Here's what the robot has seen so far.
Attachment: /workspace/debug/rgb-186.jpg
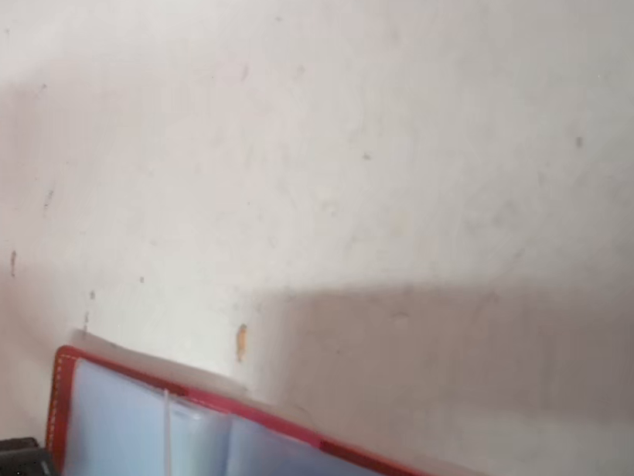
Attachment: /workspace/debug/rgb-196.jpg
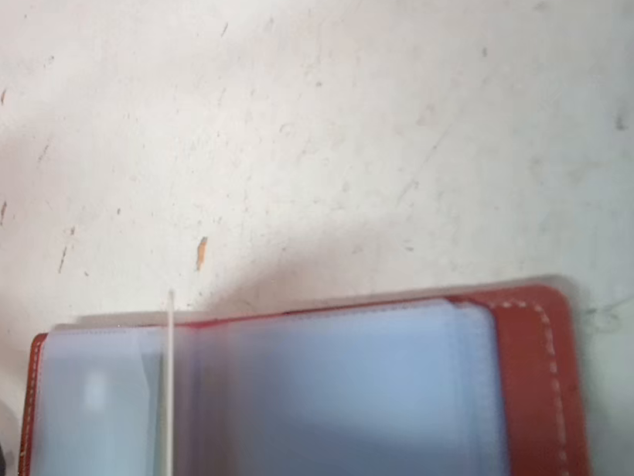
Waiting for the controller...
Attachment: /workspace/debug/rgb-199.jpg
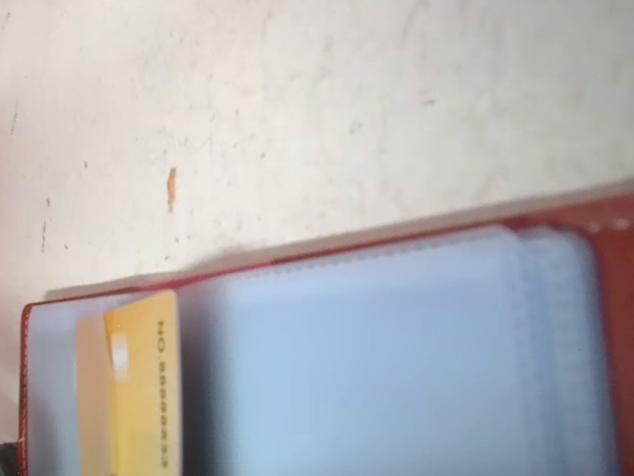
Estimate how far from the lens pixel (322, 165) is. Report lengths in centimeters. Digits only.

9.6

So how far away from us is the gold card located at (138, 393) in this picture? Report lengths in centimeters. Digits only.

9.7

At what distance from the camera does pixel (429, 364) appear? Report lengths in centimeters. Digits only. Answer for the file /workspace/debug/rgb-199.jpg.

7.5

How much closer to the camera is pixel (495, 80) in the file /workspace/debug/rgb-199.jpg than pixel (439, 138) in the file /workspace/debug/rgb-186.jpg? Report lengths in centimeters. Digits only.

4.6

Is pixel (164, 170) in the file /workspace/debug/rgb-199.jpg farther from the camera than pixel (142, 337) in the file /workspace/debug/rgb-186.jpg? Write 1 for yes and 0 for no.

0

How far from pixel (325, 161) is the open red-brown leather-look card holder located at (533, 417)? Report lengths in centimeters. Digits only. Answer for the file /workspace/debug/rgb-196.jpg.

7.2

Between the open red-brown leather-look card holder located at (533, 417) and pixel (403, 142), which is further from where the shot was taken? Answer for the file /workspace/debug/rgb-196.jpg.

pixel (403, 142)

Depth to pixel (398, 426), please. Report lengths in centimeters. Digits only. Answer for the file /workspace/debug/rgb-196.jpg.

11.3

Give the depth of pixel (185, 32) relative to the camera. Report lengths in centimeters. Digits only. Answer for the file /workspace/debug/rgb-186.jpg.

16.5

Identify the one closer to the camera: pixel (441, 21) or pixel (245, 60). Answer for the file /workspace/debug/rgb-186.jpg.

pixel (441, 21)

